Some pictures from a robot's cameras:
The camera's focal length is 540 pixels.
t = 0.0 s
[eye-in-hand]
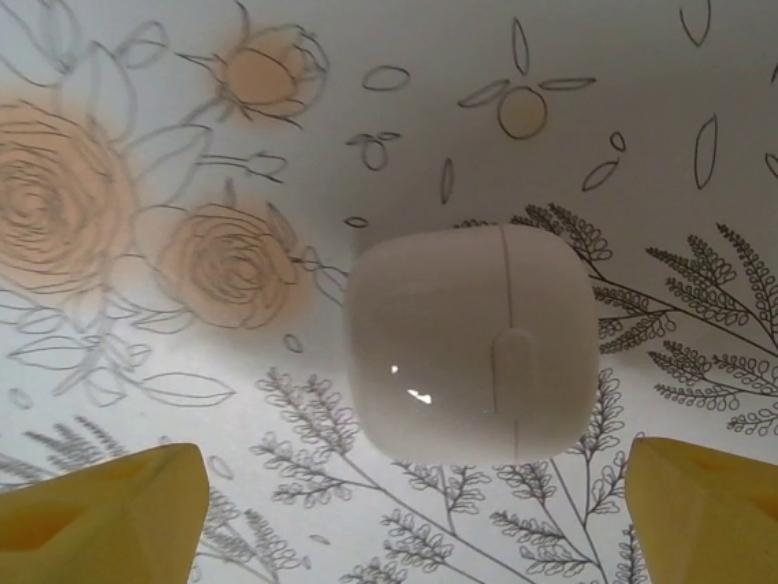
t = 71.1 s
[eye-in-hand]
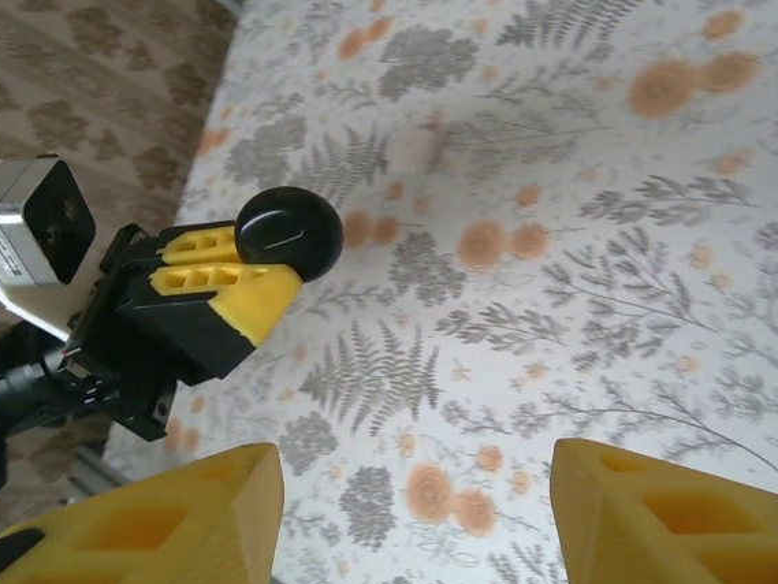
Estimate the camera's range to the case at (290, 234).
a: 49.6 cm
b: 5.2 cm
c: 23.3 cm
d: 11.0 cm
c: 23.3 cm

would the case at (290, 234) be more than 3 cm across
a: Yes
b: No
a: Yes

